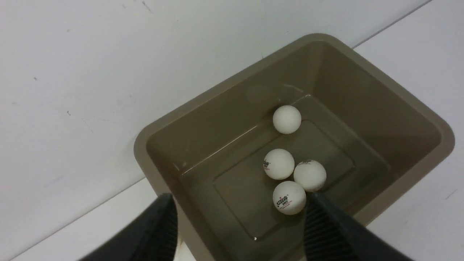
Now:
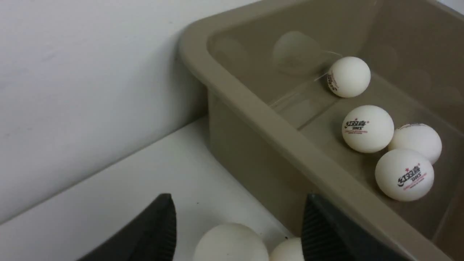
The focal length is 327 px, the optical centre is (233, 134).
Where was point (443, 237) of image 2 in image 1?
hidden
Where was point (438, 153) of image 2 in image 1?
[320, 182]
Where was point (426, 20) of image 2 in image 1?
[347, 72]
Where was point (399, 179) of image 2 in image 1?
[277, 203]
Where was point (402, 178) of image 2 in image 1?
[278, 202]
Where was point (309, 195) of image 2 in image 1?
on the gripper
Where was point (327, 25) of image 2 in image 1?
[259, 91]
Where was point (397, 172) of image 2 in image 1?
[276, 198]
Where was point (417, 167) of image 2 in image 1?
[285, 197]
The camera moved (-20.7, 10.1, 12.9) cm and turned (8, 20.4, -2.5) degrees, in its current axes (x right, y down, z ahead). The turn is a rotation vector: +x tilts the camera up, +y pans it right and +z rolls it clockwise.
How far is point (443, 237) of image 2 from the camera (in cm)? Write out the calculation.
Same point in image 1: hidden, so can't triangulate
Estimated depth ~ 23.9 cm
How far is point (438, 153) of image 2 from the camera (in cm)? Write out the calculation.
Same point in image 1: (320, 182)
Lens distortion: small
Corrected for the turn = (320, 182) rotated by (-8, -20.4, 2.5) degrees = (199, 230)
Disparity in x = 199 - 438 = -239 px
Pixels from centre = 199 - 233 = -34 px
Depth = (focal length * move right - pixels from centre * move ahead) / disparity = (327 * (-20.7) - (-34) * 12.9) / (-239) = (-6768.9 - (-438.6)) / (-239) = -6330.3 / (-239) = 26.5 cm
